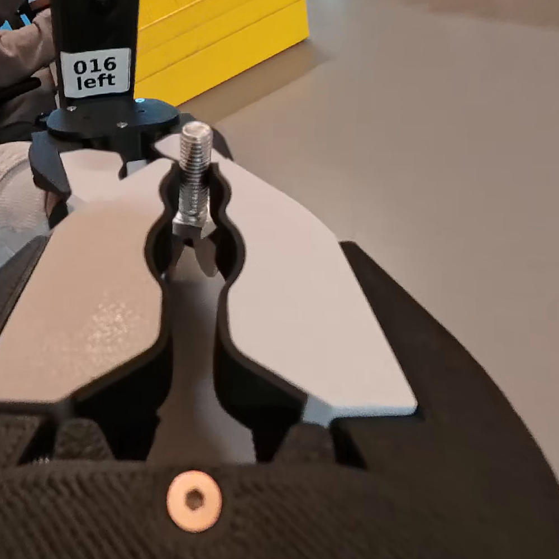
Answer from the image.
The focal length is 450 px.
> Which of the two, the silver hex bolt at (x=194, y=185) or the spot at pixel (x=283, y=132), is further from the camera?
spot at pixel (x=283, y=132)
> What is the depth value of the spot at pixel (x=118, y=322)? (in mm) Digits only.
76
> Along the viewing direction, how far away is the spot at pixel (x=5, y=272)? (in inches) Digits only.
3
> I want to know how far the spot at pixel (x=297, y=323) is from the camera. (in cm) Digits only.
8
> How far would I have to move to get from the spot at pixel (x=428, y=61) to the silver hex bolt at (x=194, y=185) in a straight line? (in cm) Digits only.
38
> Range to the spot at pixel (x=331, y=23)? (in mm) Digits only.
555
